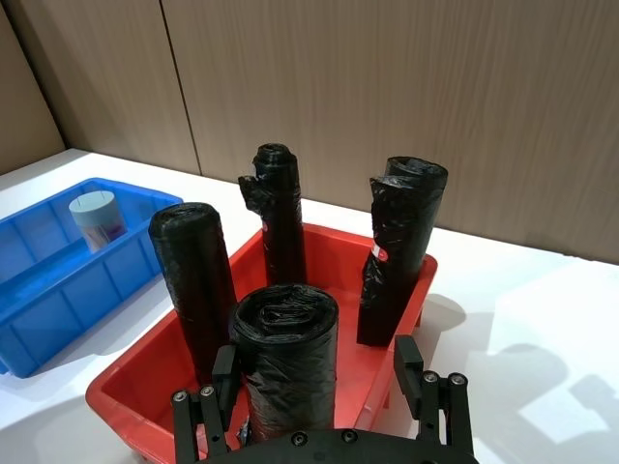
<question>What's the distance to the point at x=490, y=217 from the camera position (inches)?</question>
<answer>18.4 in, roughly.</answer>
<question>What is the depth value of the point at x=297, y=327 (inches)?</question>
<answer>Somewhere near 5.8 in.</answer>
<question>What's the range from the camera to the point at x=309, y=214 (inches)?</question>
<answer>About 21.8 in from the camera.</answer>
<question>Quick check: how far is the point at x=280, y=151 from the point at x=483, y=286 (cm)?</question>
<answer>Around 26.1 cm.</answer>
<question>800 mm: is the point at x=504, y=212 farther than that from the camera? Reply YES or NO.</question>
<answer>NO</answer>
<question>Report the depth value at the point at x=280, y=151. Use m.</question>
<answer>Looks like 0.328 m.</answer>
